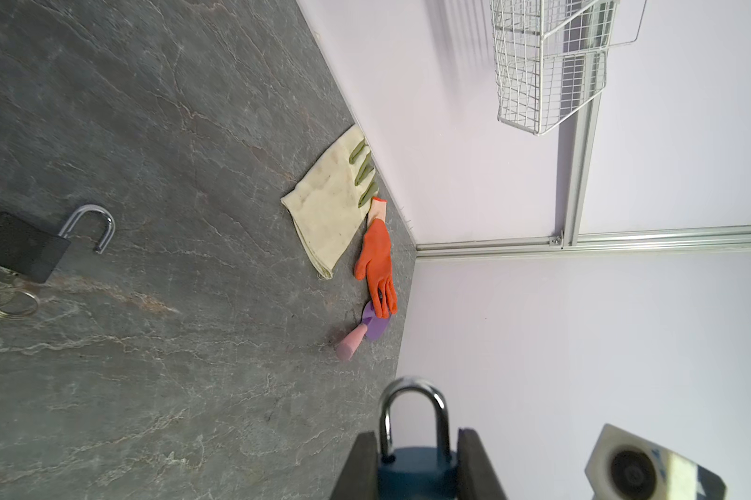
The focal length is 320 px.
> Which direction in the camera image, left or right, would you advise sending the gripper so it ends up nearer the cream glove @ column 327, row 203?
Left
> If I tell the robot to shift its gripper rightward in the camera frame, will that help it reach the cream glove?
No
